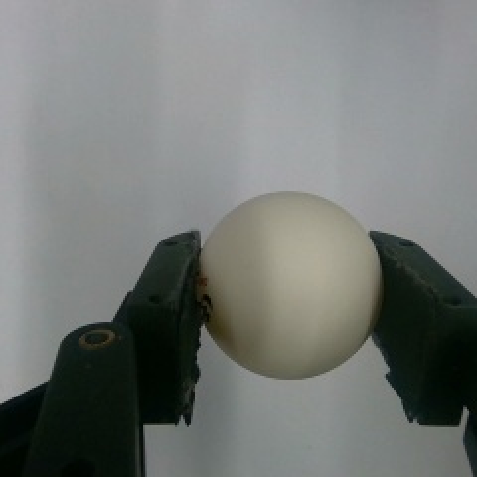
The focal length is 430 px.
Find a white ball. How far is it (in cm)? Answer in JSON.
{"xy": [289, 289], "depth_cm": 7.1}
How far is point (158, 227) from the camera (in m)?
0.238
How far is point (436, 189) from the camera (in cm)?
22.3
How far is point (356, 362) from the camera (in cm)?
22.9
